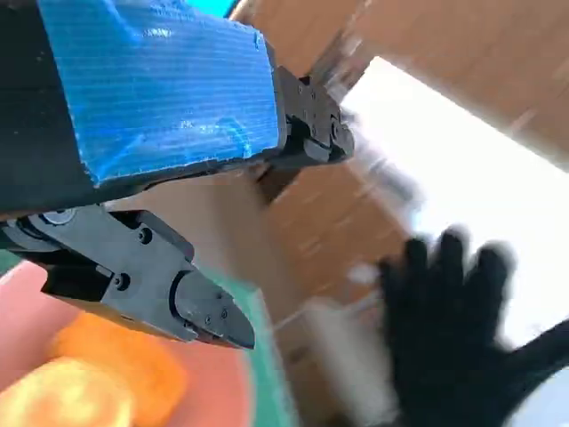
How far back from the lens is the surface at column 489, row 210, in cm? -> 206.0
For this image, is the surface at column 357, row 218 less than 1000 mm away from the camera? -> nope
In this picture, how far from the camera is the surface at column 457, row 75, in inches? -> 87.8
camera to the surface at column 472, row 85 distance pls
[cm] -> 213.1
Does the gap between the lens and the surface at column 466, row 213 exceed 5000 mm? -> nope
